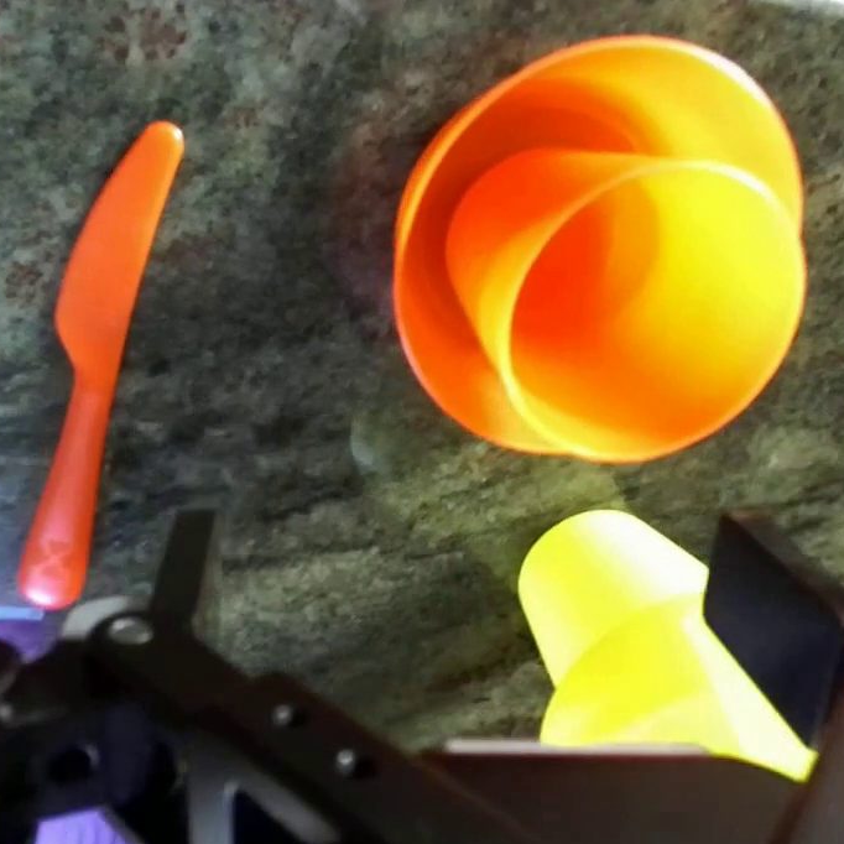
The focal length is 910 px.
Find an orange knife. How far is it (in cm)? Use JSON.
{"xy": [98, 324], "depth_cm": 28.5}
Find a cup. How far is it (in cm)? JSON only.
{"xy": [642, 311], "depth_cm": 28.3}
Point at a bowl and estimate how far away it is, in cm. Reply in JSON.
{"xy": [423, 279], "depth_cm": 27.3}
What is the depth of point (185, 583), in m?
0.129
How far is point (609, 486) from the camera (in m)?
0.350
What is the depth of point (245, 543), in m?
0.336
